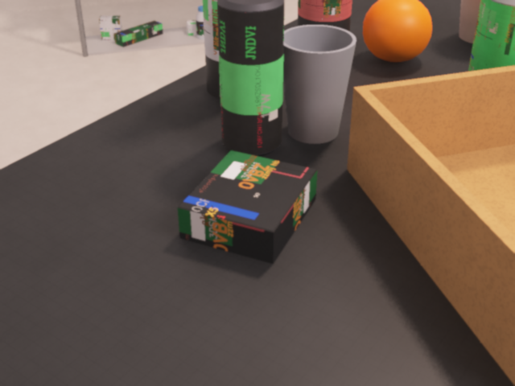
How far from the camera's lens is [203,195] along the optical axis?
50.7 centimetres

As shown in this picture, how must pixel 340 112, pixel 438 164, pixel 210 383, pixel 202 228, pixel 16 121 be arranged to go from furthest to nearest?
pixel 16 121 → pixel 340 112 → pixel 202 228 → pixel 438 164 → pixel 210 383

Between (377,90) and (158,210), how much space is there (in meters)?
0.193

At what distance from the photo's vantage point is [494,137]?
607 millimetres

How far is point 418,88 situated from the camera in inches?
21.91

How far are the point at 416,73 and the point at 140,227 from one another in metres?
0.377

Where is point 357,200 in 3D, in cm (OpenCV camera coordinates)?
(7.8, 0.6, 55.1)

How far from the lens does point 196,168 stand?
1.942 ft

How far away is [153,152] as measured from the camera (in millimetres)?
614

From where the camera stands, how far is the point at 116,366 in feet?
1.343

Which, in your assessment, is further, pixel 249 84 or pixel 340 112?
pixel 340 112

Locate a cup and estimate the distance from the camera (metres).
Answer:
(316, 80), 0.585 metres

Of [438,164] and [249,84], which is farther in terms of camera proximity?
[249,84]

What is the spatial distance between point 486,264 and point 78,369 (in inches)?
9.56

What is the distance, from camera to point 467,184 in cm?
56.5

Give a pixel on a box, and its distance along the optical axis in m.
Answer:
(248, 206), 0.495 m

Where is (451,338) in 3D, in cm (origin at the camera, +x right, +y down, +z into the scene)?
(11.8, 8.8, 42.7)

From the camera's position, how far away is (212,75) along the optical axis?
2.274 feet

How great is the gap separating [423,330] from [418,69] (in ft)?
1.311
